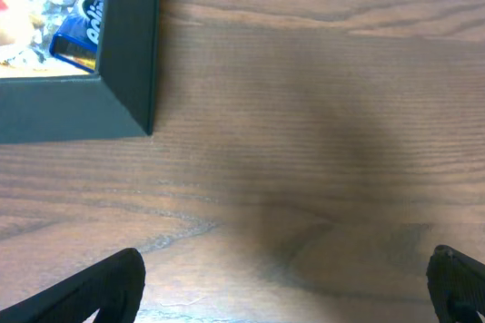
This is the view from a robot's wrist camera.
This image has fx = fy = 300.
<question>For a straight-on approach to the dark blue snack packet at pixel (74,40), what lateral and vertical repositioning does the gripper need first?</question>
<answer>5.2 inches left and 2.5 inches up</answer>
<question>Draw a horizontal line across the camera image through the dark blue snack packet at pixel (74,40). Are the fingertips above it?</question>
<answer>no</answer>
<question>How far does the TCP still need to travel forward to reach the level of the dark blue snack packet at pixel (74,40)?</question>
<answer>4.9 inches</answer>
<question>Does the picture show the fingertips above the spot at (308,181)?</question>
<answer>no</answer>
